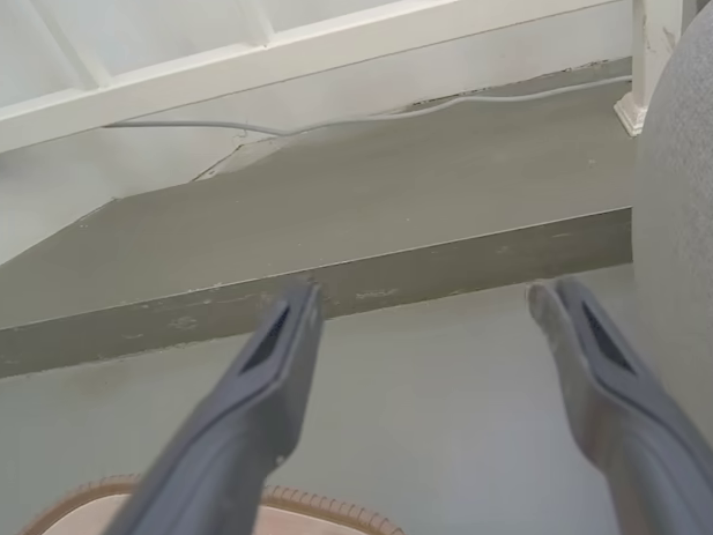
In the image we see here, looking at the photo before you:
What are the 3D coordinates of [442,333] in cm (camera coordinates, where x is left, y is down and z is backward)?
(-8.6, 6.6, -56.4)

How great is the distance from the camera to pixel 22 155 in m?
0.772

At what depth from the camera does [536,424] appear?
0.459m

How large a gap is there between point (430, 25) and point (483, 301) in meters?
0.280

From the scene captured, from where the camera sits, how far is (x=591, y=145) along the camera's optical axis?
597mm

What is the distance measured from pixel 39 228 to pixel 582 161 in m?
0.723

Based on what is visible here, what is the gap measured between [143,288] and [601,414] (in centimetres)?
64.2

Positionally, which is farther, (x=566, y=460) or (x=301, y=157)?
(x=301, y=157)

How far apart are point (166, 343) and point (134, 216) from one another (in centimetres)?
21.4

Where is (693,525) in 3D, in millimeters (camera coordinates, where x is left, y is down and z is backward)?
(-38, 29, -60)

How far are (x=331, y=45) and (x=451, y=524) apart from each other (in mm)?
448

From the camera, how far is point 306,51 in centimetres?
57.1

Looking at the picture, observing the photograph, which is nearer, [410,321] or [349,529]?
[349,529]

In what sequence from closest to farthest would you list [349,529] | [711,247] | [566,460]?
[711,247] < [349,529] < [566,460]

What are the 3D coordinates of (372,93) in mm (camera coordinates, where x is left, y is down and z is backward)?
(-24, -256, -826)

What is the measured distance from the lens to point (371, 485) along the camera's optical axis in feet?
1.540

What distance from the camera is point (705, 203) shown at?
0.729 ft

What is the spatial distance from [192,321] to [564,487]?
425 mm

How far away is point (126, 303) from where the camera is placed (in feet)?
2.125

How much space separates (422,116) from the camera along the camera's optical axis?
76.7 centimetres

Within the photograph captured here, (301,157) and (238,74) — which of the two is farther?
(301,157)

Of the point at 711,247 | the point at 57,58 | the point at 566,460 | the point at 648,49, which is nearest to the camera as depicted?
the point at 711,247

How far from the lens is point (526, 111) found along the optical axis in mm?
692
